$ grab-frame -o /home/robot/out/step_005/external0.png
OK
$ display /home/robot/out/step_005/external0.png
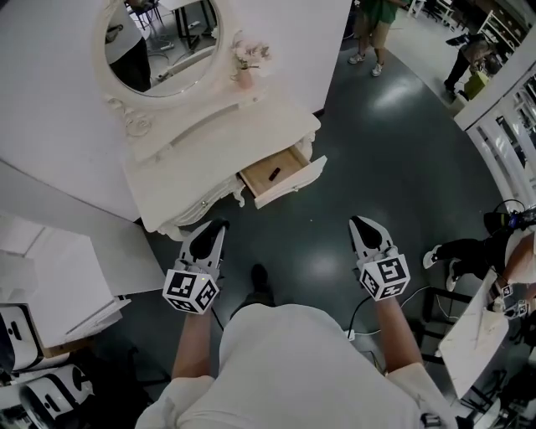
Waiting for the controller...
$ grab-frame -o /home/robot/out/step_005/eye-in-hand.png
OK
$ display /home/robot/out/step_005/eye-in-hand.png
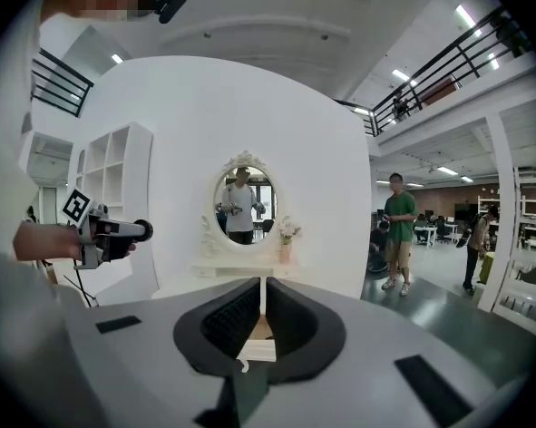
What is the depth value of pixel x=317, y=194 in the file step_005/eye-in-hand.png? 94.4 centimetres.
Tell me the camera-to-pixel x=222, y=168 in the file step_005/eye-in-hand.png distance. 89.6 centimetres.
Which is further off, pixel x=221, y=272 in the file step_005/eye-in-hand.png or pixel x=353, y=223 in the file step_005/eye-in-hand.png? Pixel x=353, y=223 in the file step_005/eye-in-hand.png.
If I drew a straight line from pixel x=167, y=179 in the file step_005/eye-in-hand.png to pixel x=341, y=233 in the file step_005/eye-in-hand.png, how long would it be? 142.5 centimetres.
